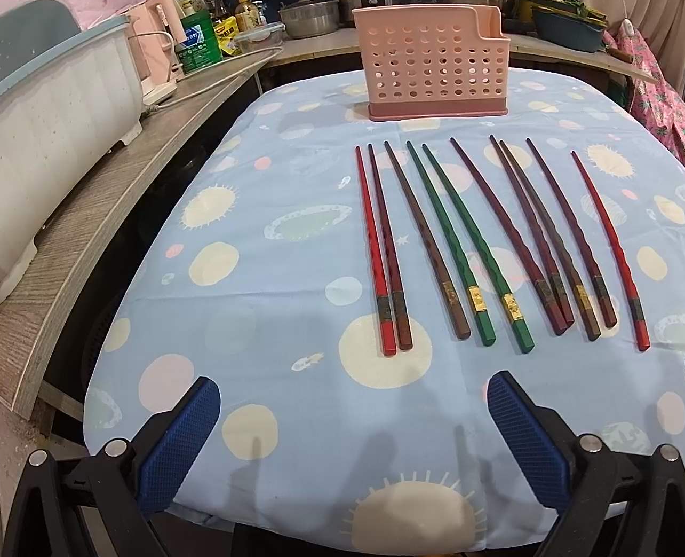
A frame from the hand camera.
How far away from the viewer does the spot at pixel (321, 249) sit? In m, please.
Approximately 0.248 meters.

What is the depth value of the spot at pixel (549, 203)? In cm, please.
Approximately 23.7 centimeters.

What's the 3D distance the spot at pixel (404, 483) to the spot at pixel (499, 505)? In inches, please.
Around 2.0 inches, point to point.

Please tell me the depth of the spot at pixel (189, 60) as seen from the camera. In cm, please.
62.8 centimeters.

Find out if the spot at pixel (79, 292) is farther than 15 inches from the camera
no

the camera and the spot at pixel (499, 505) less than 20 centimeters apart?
yes

